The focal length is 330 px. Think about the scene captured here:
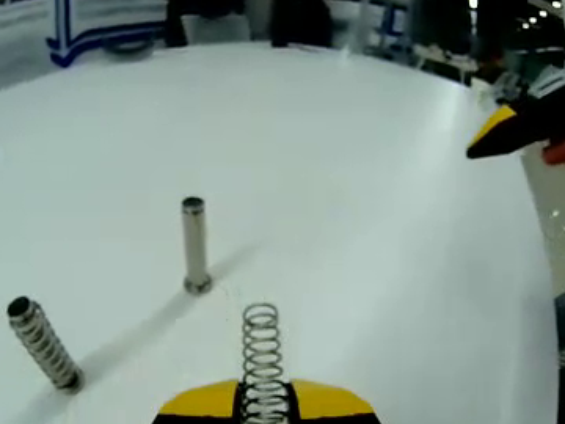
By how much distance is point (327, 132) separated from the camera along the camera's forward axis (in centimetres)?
42.7

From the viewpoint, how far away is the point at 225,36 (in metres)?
1.373

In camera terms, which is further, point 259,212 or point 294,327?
point 259,212

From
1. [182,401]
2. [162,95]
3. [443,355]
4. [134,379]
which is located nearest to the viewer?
[182,401]

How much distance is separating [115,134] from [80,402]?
0.334 meters

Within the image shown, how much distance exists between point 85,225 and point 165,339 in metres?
0.123

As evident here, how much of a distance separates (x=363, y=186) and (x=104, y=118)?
362 millimetres

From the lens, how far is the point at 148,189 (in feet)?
0.884

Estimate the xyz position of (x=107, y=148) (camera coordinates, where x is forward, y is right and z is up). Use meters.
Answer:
(0.332, -0.194, 0.073)

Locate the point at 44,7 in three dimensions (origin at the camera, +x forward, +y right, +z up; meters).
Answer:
(1.326, -1.377, 1.259)

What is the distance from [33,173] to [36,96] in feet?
1.384

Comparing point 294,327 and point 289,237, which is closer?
point 294,327

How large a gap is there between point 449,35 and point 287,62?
5125 millimetres

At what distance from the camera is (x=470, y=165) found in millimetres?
413

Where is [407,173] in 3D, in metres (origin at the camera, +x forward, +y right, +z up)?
(0.355, 0.140, 0.044)

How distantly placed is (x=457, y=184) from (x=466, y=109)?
0.582 m

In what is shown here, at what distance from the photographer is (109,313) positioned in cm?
16.0

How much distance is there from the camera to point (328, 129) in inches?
17.36

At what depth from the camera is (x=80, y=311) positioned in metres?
0.157

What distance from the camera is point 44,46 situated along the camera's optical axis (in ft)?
2.379

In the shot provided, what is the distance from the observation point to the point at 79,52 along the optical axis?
5.575ft

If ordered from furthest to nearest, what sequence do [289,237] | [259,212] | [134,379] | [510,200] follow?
1. [510,200]
2. [259,212]
3. [289,237]
4. [134,379]

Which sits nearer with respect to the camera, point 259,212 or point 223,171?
point 259,212
